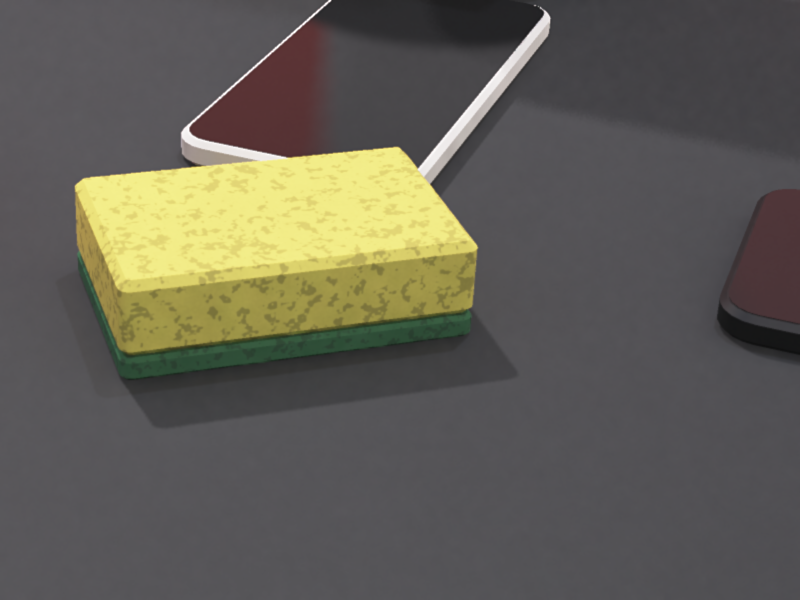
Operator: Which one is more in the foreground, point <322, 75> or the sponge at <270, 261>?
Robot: The sponge at <270, 261>.
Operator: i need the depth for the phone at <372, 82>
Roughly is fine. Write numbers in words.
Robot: Fifty-six centimetres.
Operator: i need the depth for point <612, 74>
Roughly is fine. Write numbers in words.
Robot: Fifty-nine centimetres.
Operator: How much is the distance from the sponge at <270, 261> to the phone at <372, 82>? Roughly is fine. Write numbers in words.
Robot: Fifteen centimetres.
